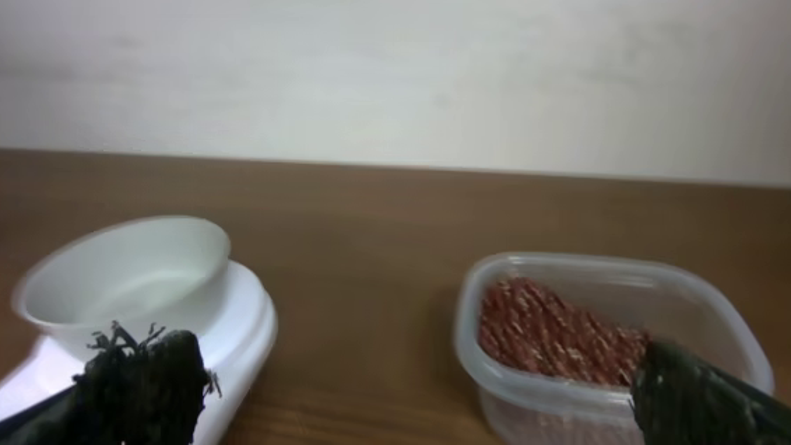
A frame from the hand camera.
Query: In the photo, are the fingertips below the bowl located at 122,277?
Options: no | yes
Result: yes
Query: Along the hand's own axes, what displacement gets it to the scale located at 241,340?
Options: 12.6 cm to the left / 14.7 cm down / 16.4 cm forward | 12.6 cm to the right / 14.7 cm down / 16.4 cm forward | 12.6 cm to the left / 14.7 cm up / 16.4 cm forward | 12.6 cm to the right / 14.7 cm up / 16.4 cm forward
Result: 12.6 cm to the left / 14.7 cm down / 16.4 cm forward
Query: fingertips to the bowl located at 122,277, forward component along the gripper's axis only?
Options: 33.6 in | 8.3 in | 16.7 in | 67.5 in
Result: 8.3 in
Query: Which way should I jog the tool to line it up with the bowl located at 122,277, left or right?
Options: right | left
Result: left
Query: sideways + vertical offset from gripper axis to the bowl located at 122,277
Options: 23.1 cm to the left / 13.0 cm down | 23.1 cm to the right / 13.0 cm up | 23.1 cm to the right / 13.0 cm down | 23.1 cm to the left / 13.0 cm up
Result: 23.1 cm to the left / 13.0 cm down
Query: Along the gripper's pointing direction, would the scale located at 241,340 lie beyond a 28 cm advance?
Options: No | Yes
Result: No
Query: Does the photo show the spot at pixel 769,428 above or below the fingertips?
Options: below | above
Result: below
